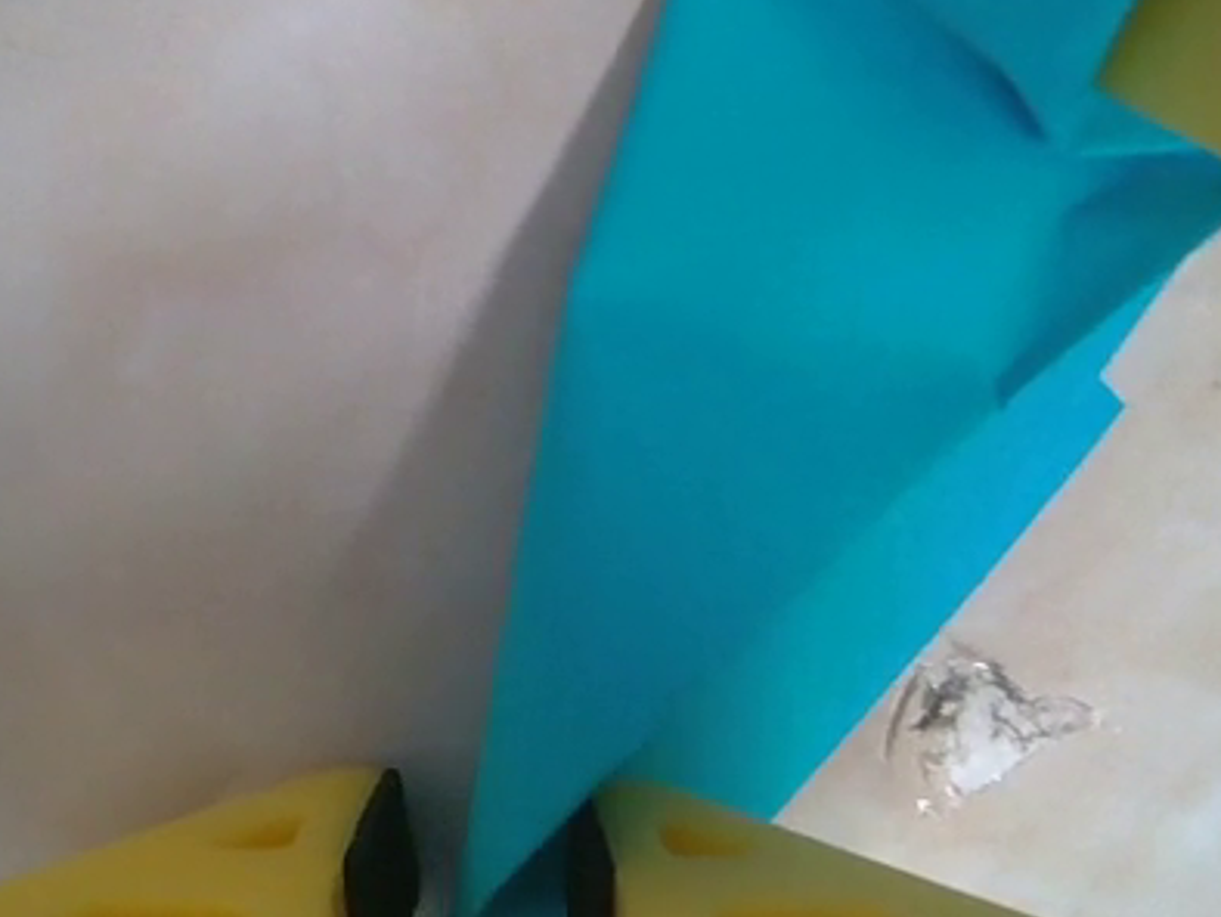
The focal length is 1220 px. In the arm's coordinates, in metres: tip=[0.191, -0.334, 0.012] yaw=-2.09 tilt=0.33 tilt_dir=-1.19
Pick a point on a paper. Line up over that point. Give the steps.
Paper: at (866, 255)
Where the gripper would land: (482, 833)
Offset right in the picture ≈ 0.025 m
Offset up in the picture ≈ 0.044 m
Picture right, in the arm's axes = (cos(yaw), sin(yaw)) = (cos(-2.09), sin(-2.09)) = (-0.496, -0.868)
Picture up, in the arm's axes = (-sin(yaw), cos(yaw)) = (0.868, -0.496)
Move = offset right × picture right + offset up × picture up = 0.025 × (-0.496, -0.868) + 0.044 × (0.868, -0.496) = (0.026, -0.044) m
New position = tip + move = (0.191, -0.334) + (0.026, -0.044) = (0.217, -0.378) m
Distance to move = √(0.026² + (-0.044)²) = 0.051 m
Lined up before moving (within 0.02 m)? 0.051 ≥ 0.02, so no
